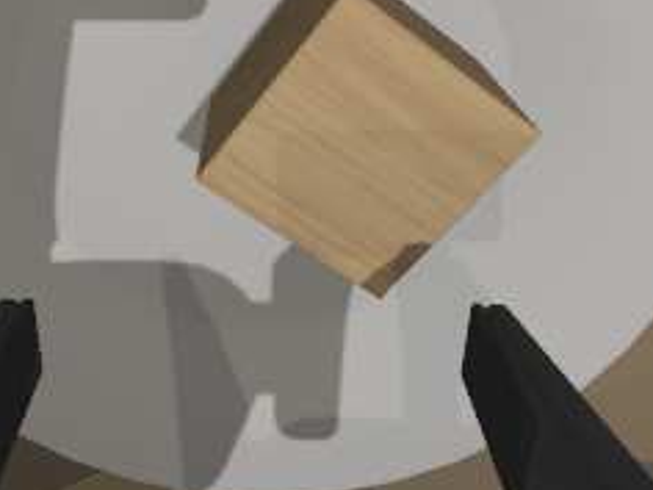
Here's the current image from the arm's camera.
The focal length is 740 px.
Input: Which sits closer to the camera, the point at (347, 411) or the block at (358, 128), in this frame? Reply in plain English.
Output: Comparing how far the point at (347, 411) and the block at (358, 128) are from the camera, the nearer is the block at (358, 128).
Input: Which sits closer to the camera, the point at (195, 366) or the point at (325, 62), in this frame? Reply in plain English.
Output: Comparing how far the point at (195, 366) and the point at (325, 62) are from the camera, the nearer is the point at (325, 62).
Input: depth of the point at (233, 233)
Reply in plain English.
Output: The point at (233, 233) lies at roughly 0.206 m from the camera.
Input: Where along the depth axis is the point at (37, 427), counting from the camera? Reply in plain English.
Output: From the viewpoint of this photo, the point at (37, 427) is 0.214 m away.
